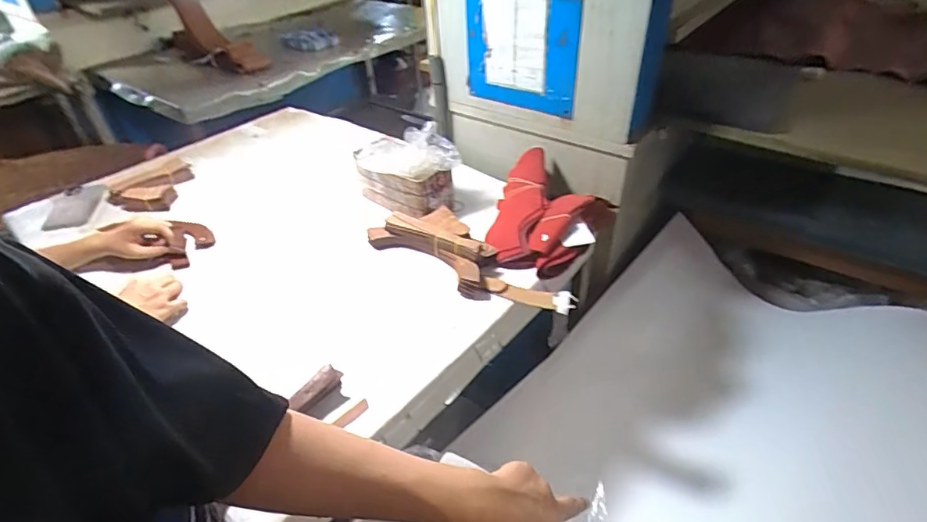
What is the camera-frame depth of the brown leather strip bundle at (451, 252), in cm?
83.3
